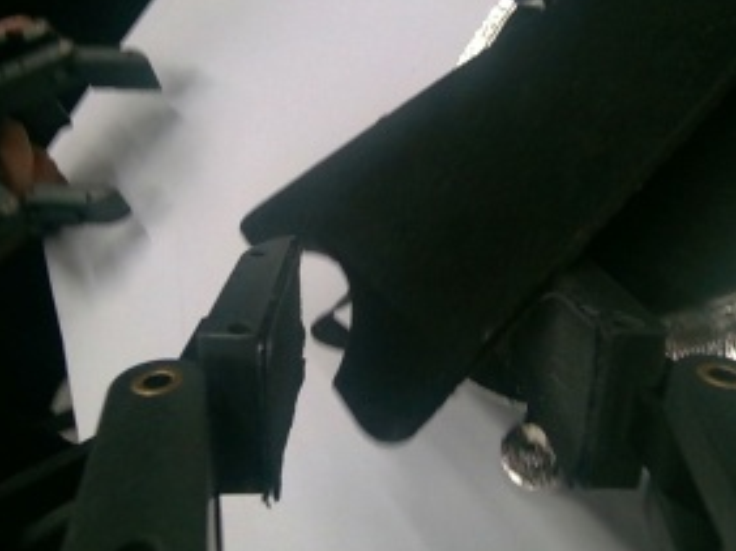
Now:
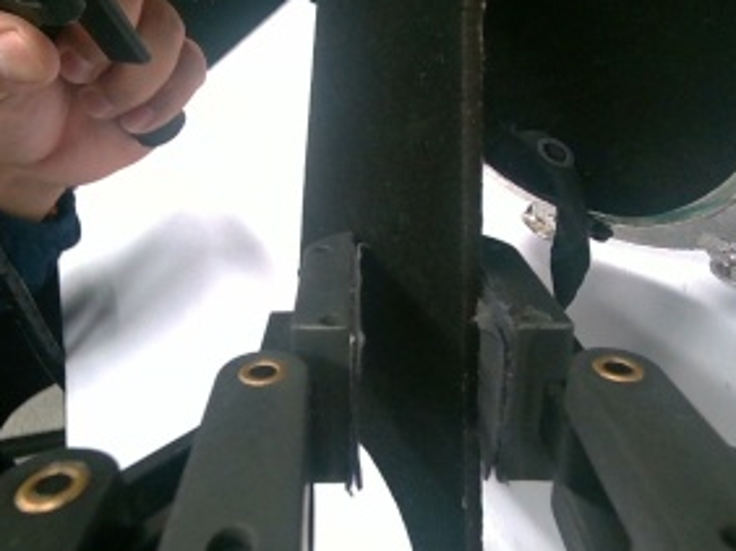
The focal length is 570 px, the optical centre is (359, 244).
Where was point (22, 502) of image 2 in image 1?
on the gripper
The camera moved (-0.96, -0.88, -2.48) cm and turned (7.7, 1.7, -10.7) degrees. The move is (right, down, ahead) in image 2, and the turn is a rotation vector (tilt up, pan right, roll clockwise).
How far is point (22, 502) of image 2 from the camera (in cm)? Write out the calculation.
Match in image 1: it moves with the camera, so can't triangulate
Estimated depth ~ 5.2 cm
